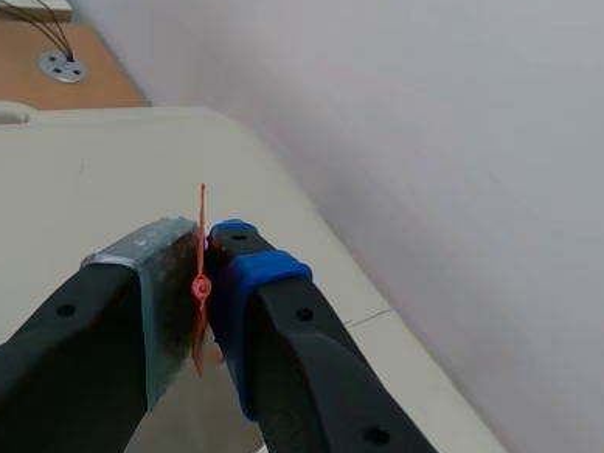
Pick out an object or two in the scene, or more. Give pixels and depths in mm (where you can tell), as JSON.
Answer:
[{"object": "orange handle", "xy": [199, 283], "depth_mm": 121}, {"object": "plate", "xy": [174, 449]}]

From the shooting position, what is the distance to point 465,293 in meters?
0.630

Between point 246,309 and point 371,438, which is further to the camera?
point 246,309

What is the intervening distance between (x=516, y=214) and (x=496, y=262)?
53mm

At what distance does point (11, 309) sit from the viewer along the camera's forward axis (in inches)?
14.20

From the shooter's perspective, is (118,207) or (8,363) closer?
(8,363)

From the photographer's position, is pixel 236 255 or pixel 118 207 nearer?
pixel 236 255

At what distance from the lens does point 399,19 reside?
2.022ft

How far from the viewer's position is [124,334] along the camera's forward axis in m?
0.094

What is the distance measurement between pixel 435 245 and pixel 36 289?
0.406 m

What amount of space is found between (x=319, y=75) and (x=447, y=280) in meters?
0.271

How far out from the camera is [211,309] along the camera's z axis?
12.1cm

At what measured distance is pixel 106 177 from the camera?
18.64 inches

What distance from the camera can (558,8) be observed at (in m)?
0.515

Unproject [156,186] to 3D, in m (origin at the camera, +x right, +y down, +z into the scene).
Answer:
(-0.120, -0.032, 0.494)

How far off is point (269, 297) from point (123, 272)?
0.024 meters

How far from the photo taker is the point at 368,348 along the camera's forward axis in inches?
19.05

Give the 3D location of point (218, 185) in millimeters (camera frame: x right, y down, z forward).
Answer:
(-74, -36, 532)
